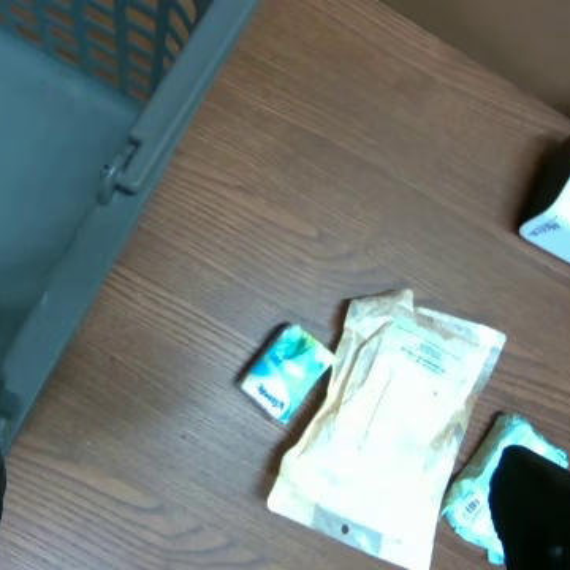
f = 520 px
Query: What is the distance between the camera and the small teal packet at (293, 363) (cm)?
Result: 44.0 cm
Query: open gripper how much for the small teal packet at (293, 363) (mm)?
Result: 51 mm
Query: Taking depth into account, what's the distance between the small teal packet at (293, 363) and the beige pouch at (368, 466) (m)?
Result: 0.108 m
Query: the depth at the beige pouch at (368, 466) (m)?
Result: 0.436 m
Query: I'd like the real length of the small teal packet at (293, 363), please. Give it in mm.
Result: 73 mm
